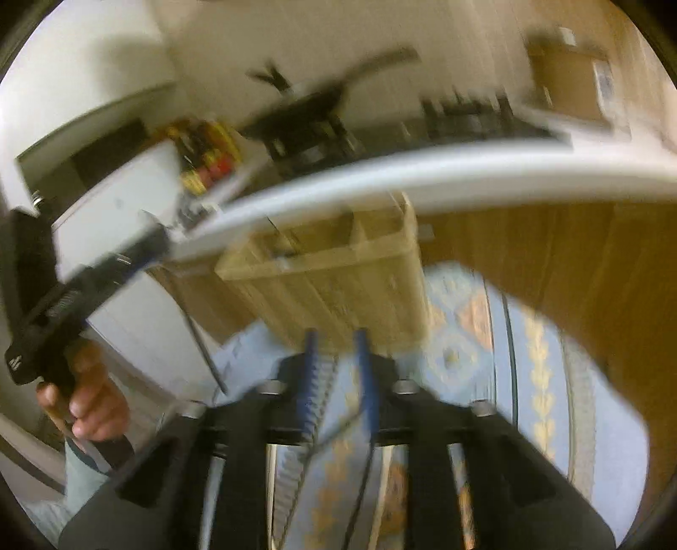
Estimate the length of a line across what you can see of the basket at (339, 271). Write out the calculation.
Actual size ≈ 15.1 cm
Edges: (307, 218), (345, 352)
Apparent size = sqrt((345 - 307)^2 + (352 - 218)^2) = 139 px
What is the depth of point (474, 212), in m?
0.341
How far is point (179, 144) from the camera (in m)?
0.665
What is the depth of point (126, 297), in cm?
56.1
